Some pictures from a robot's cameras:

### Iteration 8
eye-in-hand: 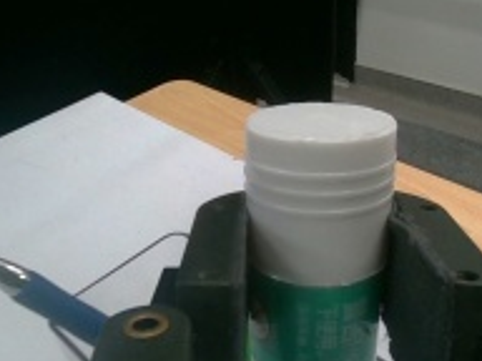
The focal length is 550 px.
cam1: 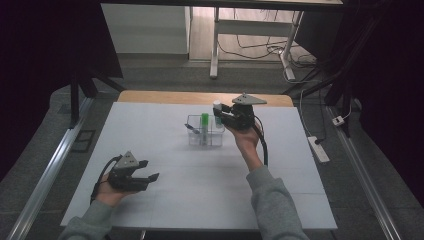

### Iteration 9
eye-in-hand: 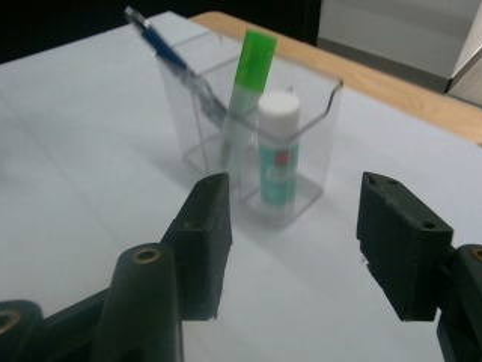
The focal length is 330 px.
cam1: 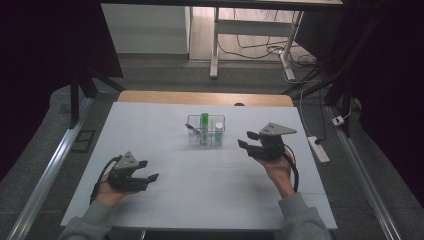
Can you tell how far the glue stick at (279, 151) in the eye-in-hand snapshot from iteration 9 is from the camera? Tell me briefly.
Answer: Maybe 0.192 m.
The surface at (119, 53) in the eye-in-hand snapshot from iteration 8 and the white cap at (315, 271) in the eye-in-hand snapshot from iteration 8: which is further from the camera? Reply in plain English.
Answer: The surface at (119, 53) in the eye-in-hand snapshot from iteration 8, by depth.
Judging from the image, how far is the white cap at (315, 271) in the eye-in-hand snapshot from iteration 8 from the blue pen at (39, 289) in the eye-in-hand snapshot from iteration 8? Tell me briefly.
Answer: Roughly 0.118 m in a straight line.
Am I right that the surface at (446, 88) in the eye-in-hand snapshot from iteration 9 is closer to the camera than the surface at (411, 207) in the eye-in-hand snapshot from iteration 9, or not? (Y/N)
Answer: N.
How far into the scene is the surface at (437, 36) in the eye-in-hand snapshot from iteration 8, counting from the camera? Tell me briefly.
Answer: 1.632 m or so.
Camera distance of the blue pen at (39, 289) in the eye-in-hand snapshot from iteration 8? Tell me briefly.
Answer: 0.177 m, roughly.
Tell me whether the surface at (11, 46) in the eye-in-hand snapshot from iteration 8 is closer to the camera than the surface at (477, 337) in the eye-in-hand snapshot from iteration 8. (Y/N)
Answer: N.
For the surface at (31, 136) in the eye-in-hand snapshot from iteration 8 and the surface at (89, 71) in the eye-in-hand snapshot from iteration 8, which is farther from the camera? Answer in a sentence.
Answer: The surface at (89, 71) in the eye-in-hand snapshot from iteration 8 is the more distant one.
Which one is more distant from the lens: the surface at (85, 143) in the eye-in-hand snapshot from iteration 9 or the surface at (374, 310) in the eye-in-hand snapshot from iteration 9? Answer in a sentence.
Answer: I'd go with the surface at (85, 143) in the eye-in-hand snapshot from iteration 9.
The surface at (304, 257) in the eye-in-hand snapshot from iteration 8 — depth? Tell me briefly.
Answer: Close to 0.089 m.
